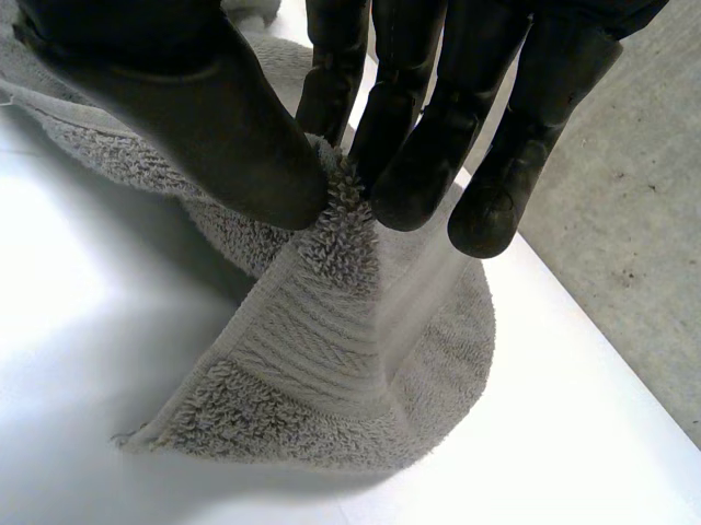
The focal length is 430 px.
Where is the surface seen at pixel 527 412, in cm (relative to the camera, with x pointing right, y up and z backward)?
(14.7, -12.5, -34.8)

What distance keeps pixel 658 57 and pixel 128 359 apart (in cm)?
67.6

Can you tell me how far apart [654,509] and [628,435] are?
74 mm

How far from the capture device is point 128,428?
168 mm

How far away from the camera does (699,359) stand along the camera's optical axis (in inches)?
21.02

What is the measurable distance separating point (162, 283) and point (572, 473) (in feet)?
1.092

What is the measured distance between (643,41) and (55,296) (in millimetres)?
693

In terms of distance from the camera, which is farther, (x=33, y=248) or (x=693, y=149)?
(x=693, y=149)

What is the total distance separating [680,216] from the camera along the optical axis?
537 millimetres

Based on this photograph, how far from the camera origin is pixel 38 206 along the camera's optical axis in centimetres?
19.8

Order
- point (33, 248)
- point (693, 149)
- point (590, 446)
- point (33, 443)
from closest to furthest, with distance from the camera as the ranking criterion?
1. point (33, 443)
2. point (33, 248)
3. point (590, 446)
4. point (693, 149)

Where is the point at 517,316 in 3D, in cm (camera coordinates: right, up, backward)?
(18.3, -6.2, -46.0)

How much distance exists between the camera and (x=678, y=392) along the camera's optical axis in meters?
0.550

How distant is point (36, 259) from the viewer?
0.185 meters

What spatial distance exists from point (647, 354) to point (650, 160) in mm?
257

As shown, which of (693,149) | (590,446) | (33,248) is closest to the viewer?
(33,248)

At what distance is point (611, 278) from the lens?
23.22 inches

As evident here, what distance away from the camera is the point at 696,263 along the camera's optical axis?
531 millimetres

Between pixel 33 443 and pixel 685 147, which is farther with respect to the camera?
pixel 685 147

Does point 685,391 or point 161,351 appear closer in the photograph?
point 161,351

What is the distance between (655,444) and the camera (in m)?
0.464

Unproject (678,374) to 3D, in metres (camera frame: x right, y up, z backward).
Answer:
(0.426, -0.149, -0.549)

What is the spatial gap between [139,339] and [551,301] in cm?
51.3
